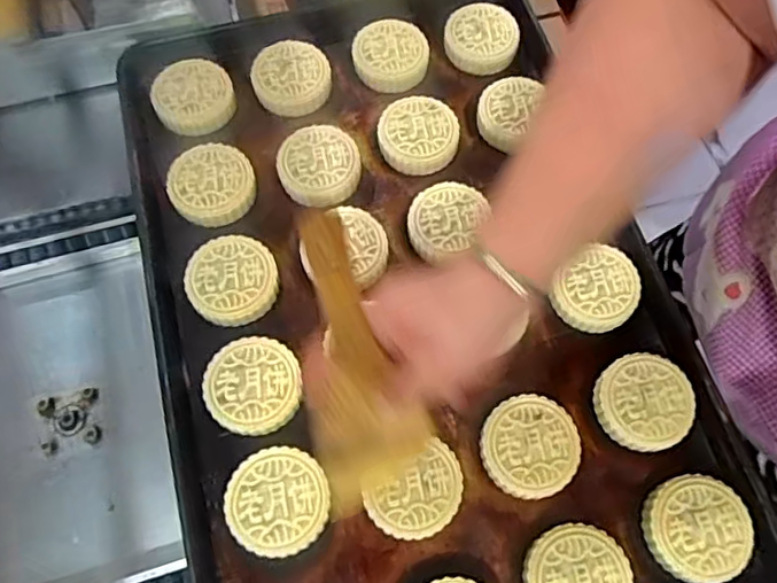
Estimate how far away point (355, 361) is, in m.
0.396
